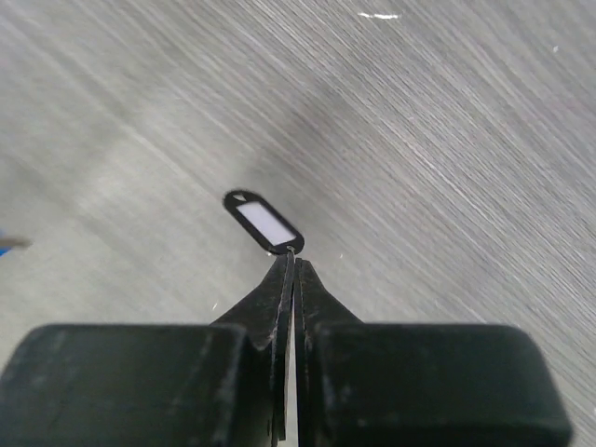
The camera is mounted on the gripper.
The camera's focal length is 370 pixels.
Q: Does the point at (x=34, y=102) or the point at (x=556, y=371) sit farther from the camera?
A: The point at (x=556, y=371)
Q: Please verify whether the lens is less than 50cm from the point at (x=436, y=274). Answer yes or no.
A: Yes
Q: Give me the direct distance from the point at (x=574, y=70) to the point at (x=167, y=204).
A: 26.6cm
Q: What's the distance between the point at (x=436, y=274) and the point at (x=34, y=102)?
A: 26.4cm
